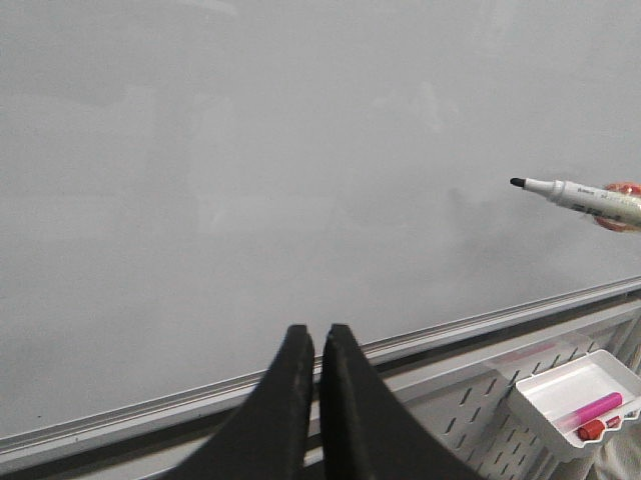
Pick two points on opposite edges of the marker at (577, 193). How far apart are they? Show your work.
True span ≈ 1.4 cm
Edge pixels: (573, 209), (580, 184)
Span in pixels = √((580 − 573)² + (209 − 184)²) = 26 px
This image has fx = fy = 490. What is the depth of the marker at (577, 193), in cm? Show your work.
Distance from the camera = focal length × true span / span in pixels = 490 × 1.4 / 26 = 26.4 cm
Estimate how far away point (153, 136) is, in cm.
19.0
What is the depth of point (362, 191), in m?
0.262
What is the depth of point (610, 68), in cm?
32.8
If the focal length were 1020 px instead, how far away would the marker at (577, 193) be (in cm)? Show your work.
Distance from the camera = focal length × true span / span in pixels = 1020 × 1.4 / 26 = 54.9 cm
